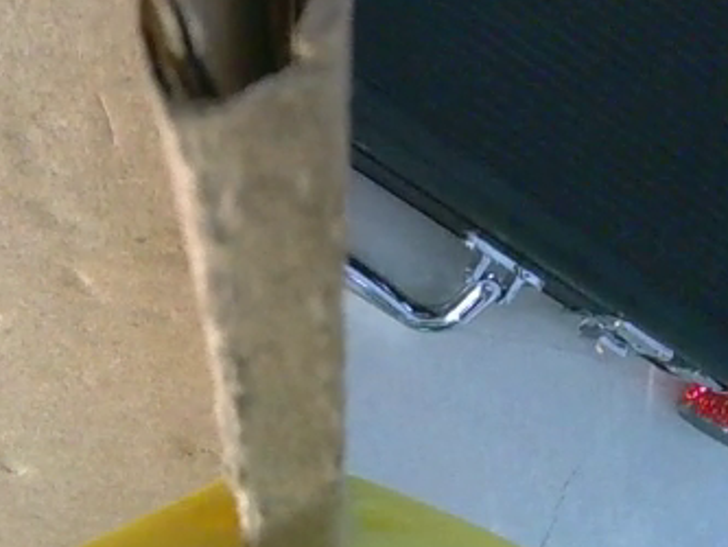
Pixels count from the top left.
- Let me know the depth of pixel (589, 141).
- 28.5 cm.
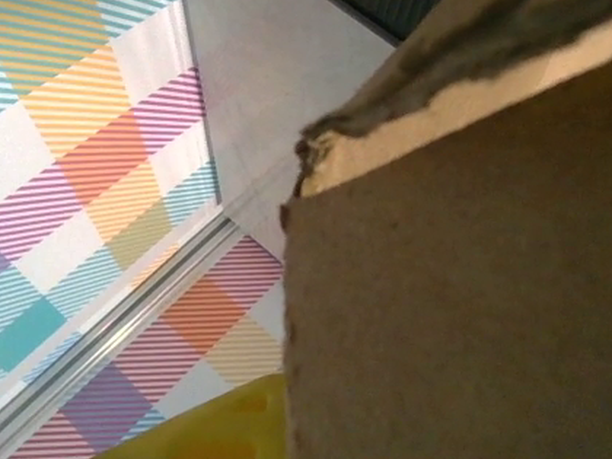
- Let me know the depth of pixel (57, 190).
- 54.0 cm.
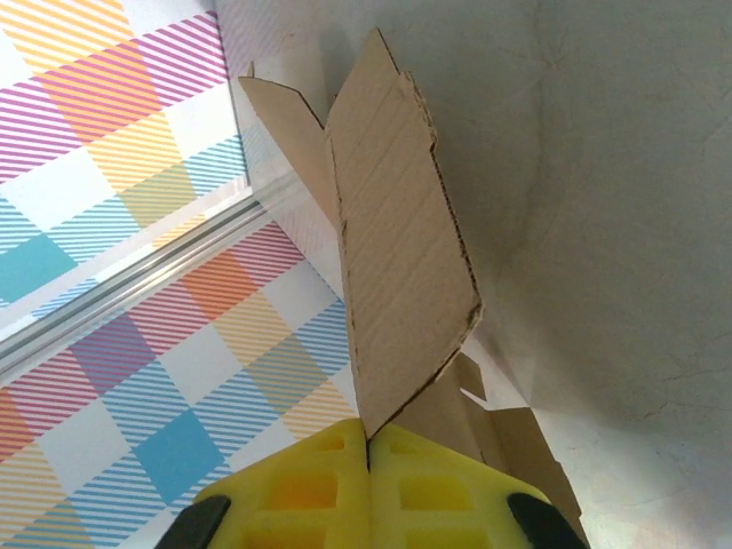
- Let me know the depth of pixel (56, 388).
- 60.8 cm.
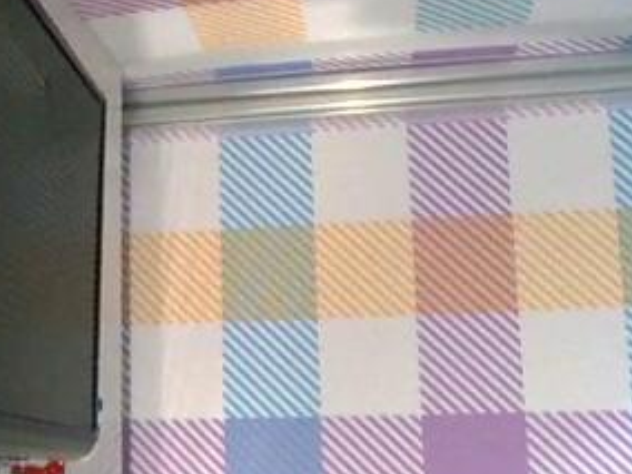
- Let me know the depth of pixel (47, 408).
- 37.3 cm.
